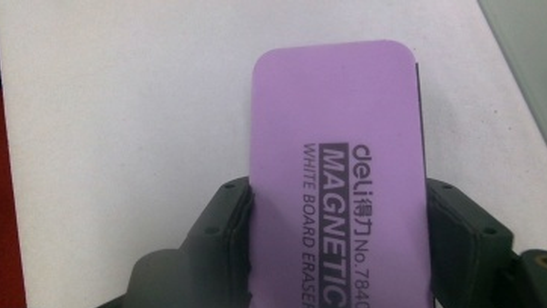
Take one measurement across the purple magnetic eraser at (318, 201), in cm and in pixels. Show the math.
Actual size ≈ 4.3 cm
Edge pixels: (256, 201), (425, 201)
Apparent size = 425 − 256 = 169 px
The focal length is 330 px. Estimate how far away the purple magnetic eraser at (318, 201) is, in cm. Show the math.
Depth = focal length × actual size ÷ apparent size = 330 × 4.3 ÷ 169 = 8.4 cm
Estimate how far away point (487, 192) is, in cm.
11.7
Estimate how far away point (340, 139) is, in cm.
8.4
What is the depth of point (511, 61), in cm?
12.5
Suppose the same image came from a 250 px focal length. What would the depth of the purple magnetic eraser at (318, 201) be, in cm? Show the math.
Depth = focal length × actual size ÷ apparent size = 250 × 4.3 ÷ 169 = 6.4 cm
